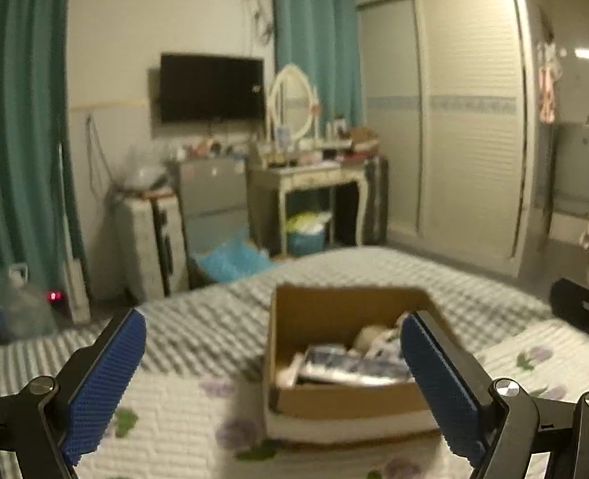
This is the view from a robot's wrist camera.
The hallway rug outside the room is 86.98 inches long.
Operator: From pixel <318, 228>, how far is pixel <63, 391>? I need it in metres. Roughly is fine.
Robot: 2.3 meters
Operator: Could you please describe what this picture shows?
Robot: A robot gripper is held over a bed with an open box on it, in a bedroom with a wall-mounted screen, a dressing table, teal curtains and a white wardrobe.
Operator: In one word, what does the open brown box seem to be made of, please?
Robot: Cardboard
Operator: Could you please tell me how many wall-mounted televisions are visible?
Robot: There is one wall-mounted television.
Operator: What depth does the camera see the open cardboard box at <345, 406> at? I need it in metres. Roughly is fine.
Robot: 0.3 meters
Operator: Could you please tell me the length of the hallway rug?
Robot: 86.98 inches
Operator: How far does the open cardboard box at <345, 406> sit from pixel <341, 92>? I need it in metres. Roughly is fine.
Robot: 2.7 meters
